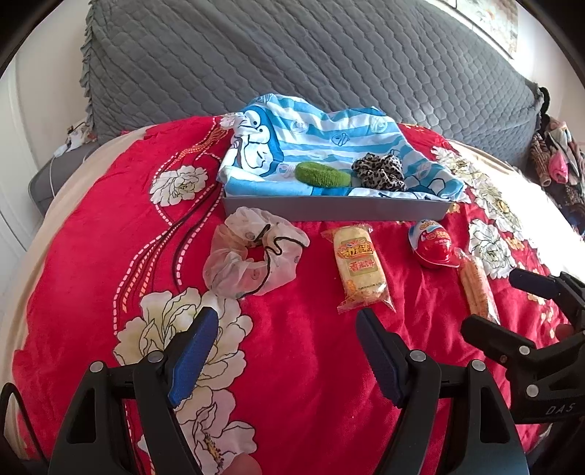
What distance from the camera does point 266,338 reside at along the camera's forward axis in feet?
0.569

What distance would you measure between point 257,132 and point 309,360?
12.04 inches

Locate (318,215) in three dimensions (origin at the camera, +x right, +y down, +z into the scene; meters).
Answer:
(0.034, -0.041, 0.258)

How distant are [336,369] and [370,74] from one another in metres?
0.730

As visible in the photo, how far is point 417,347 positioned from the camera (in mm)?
166

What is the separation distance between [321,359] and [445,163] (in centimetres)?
46.1

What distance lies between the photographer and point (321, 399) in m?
0.140

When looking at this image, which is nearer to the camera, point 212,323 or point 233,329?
point 212,323

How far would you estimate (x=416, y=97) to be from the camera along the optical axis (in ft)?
1.742

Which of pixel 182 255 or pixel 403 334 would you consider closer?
pixel 403 334

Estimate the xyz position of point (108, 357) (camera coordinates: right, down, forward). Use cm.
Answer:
(-15.5, 9.2, 13.1)

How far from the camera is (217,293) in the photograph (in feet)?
0.606

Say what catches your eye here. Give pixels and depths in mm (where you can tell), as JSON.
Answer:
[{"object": "blue-and-white striped cartoon cloth", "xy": [310, 135], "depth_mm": 377}, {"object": "grey quilted cover", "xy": [293, 54]}, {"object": "red flowered blanket", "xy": [310, 366], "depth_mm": 159}]

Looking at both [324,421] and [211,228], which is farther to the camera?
[211,228]

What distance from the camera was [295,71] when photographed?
0.474 meters

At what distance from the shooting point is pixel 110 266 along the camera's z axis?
0.625 ft

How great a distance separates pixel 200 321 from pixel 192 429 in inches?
3.92

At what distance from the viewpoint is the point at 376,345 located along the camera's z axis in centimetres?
8.5
